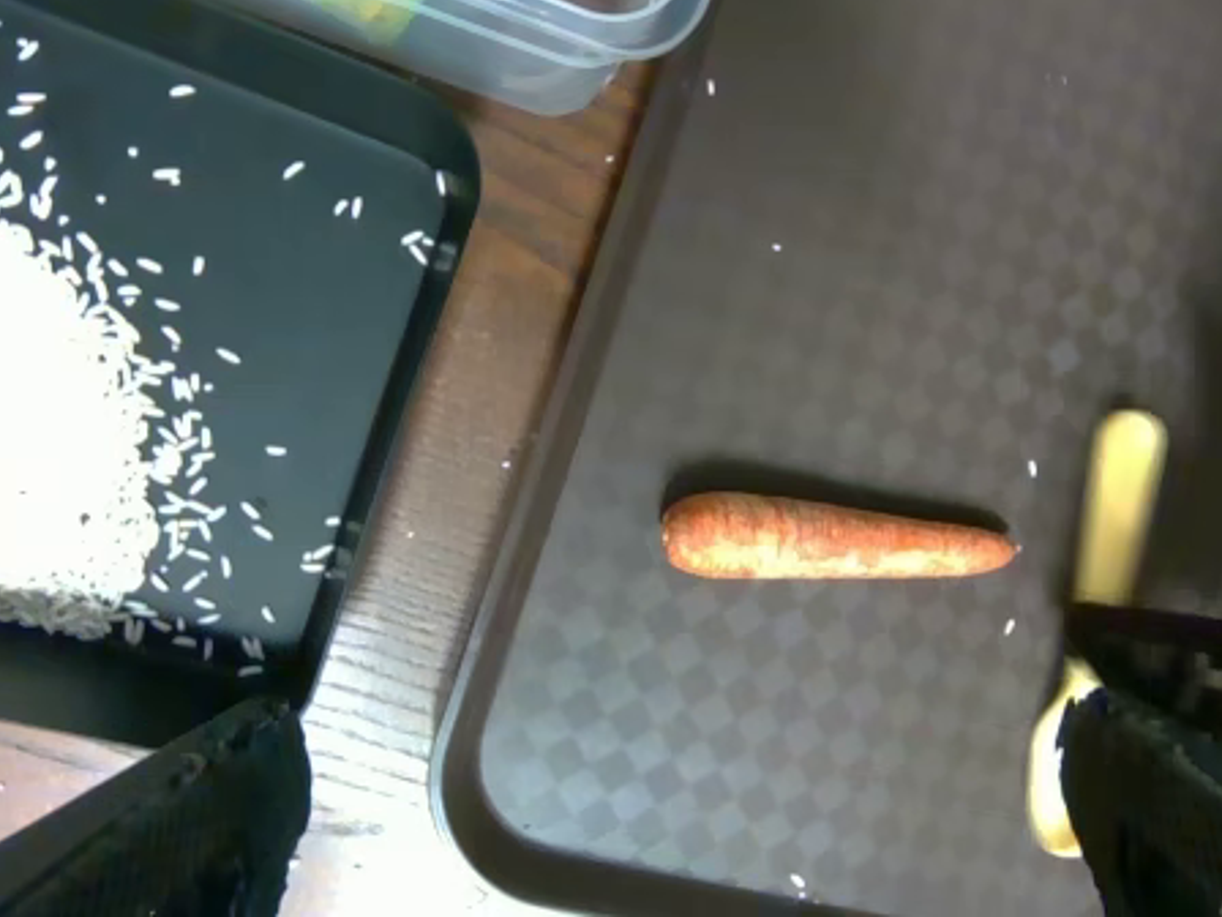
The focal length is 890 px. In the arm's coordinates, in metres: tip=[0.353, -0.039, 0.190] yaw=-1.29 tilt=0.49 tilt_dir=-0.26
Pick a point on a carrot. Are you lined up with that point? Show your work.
Carrot: at (740, 536)
Going straight down, the gripper lands at: (511, 506)
Gap right in the picture ≈ 0.069 m
Gap up in the picture ≈ -0.009 m
Picture right, in the arm's axes = (cos(yaw), sin(yaw)) = (cos(-1.29), sin(-1.29)) = (0.277, -0.961)
Picture up, in the arm's axes = (-sin(yaw), cos(yaw)) = (0.961, 0.277)
Move = gap right × picture right + gap up × picture up = 0.069 × (0.277, -0.961) + (-0.009) × (0.961, 0.277) = (0.010, -0.069) m
Target = tip + move = (0.353, -0.039) + (0.010, -0.069) = (0.363, -0.108) m
Distance to move = √(0.010² + (-0.069)²) = 0.070 m
Lined up (within 0.02 m)? 0.070 ≥ 0.02, so no
